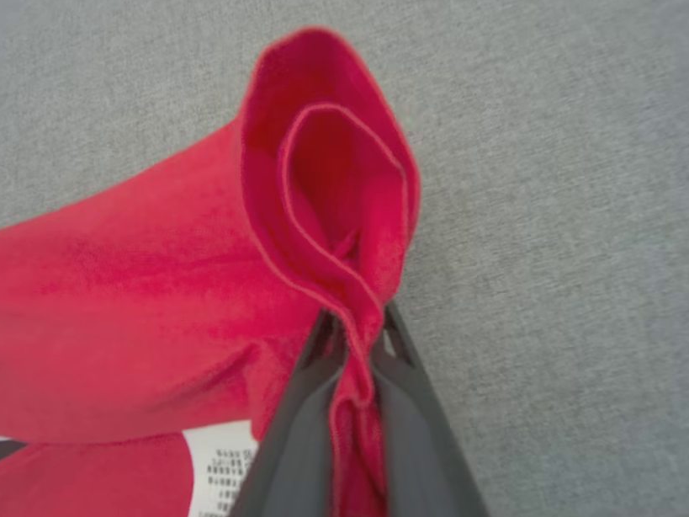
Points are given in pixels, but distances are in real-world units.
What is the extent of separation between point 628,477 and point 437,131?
12.5cm

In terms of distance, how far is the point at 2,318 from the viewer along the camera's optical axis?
0.490 feet

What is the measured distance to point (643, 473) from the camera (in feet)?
0.376

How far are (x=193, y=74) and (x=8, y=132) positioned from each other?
3.86 inches

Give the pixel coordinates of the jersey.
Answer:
[98, 306]

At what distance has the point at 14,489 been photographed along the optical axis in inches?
5.19

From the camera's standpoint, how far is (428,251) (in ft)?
0.459

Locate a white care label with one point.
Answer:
[217, 476]

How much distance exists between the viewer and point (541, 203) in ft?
0.453

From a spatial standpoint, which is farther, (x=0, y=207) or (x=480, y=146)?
(x=0, y=207)

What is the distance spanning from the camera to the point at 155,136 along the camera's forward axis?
0.574ft

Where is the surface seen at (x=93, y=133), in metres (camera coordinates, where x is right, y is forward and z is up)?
(-0.111, 0.182, 0.056)

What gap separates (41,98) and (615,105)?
24.9cm

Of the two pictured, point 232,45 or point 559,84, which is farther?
point 232,45

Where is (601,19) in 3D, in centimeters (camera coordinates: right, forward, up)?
(9.7, 15.6, 9.0)

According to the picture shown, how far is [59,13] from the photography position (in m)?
0.222

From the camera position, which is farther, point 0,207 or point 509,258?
point 0,207

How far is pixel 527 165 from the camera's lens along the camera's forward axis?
14.3cm

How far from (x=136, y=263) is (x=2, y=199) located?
94mm
